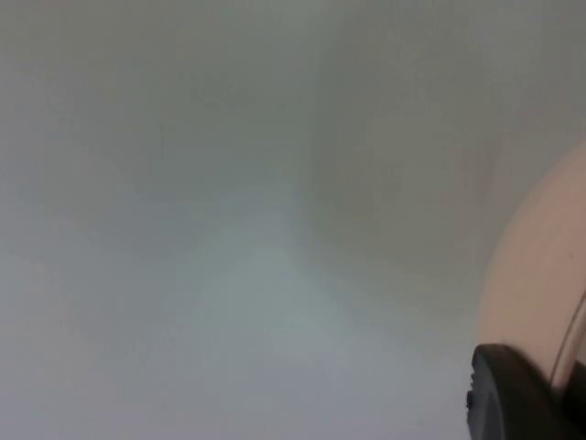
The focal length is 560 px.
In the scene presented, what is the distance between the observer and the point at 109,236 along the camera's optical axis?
0.182 meters

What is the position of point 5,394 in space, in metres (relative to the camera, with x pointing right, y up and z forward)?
(-0.096, -0.054, 0.187)

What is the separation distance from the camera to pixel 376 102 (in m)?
0.189

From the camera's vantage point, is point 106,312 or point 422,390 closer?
point 106,312

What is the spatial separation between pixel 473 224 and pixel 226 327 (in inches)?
3.89

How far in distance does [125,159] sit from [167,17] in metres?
0.044

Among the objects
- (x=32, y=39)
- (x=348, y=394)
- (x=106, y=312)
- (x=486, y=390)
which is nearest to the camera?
(x=486, y=390)

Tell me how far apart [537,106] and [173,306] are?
14.9 centimetres

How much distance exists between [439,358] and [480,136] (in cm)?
8.9

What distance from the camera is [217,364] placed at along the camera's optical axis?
0.204 meters

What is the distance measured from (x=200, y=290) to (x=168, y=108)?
0.062 meters

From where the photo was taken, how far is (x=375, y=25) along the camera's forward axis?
7.28 inches

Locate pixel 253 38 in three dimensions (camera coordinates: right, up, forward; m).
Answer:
(-0.014, 0.060, 0.177)

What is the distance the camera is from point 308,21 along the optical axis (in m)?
0.180

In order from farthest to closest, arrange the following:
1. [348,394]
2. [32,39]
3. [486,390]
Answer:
[348,394] → [32,39] → [486,390]

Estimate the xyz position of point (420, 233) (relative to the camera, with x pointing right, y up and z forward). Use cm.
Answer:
(4.6, -0.1, 20.9)

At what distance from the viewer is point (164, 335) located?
0.196 meters

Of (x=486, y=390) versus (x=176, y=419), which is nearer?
(x=486, y=390)

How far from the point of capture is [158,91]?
0.174 meters

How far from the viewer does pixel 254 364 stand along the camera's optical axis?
0.207 meters

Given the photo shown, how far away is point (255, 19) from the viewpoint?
0.176m

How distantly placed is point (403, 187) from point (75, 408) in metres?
0.137
